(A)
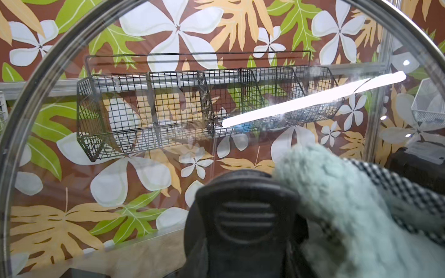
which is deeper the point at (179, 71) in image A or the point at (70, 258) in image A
point at (70, 258) in image A
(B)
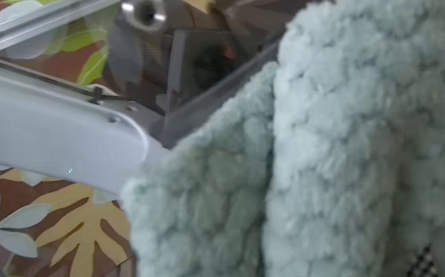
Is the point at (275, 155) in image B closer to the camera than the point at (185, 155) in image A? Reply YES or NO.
YES
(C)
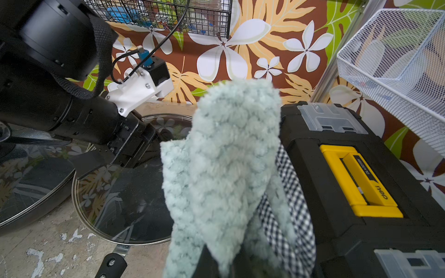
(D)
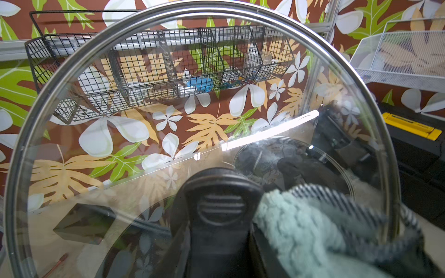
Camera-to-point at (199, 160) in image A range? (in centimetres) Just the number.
61.6
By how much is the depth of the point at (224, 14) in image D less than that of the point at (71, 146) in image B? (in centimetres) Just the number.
13.4
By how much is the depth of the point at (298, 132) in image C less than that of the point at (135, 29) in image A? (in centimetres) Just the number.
14.5
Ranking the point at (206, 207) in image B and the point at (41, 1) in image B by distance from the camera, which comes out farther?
point at (41, 1) in image B
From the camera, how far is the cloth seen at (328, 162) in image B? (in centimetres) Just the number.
6.3
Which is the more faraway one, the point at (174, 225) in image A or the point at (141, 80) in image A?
point at (174, 225) in image A
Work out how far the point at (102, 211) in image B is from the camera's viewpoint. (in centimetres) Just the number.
68.4
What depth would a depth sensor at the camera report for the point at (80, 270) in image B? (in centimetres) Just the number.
71.6
